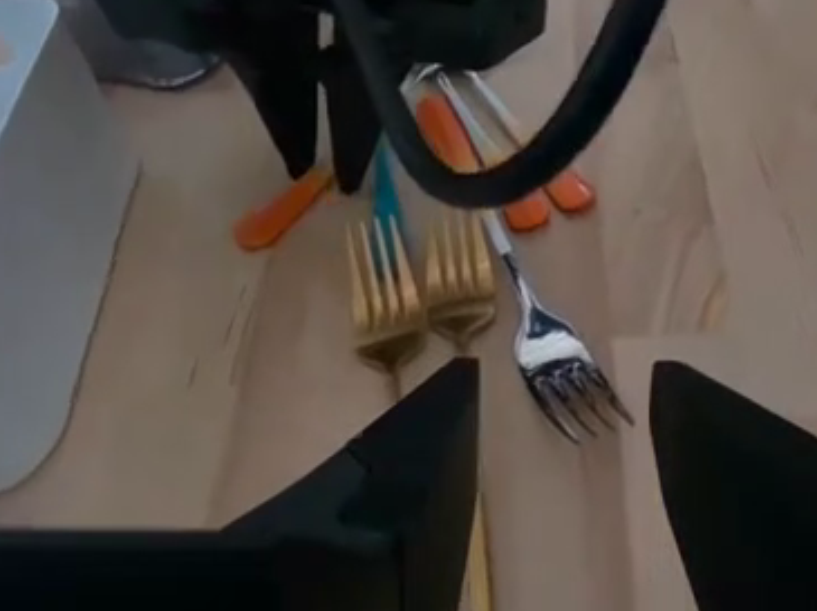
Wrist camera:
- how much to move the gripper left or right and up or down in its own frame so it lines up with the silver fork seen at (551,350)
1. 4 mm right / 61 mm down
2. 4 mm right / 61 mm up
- 1.
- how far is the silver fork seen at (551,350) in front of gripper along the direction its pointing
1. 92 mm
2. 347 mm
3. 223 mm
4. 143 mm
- 4.
